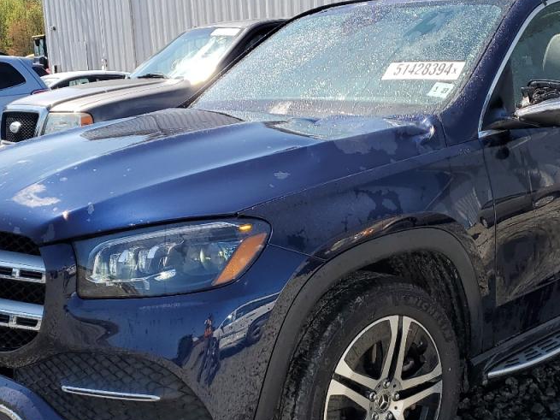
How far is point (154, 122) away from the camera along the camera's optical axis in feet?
10.8

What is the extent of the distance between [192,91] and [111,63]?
1671cm

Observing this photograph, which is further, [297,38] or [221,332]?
[297,38]

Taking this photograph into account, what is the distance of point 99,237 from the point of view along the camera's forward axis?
2.32 m

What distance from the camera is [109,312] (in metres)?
2.28

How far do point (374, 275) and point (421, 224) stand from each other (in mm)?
229

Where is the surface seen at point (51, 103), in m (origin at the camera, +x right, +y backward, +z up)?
(-2.13, -7.98, 0.99)

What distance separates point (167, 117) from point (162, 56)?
19.5ft

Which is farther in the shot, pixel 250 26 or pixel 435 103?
pixel 250 26

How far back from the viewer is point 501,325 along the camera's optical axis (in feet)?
9.83

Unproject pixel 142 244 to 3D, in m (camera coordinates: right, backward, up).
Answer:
(-0.38, -2.30, -0.10)

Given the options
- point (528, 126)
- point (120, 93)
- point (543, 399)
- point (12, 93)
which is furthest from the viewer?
point (12, 93)

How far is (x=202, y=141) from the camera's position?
281 centimetres

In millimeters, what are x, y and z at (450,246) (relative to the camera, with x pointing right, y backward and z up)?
(583, -2717, -125)

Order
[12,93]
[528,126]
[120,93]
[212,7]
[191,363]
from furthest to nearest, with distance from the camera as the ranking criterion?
[212,7] > [12,93] > [120,93] > [528,126] > [191,363]

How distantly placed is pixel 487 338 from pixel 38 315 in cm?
158

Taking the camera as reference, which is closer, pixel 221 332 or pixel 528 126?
pixel 221 332

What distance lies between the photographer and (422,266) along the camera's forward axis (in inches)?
112

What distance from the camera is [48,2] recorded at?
1025 inches

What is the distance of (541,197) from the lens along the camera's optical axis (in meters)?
3.04

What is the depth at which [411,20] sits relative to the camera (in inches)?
139

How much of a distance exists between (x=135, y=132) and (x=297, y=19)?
4.82 ft

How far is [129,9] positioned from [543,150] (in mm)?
20904
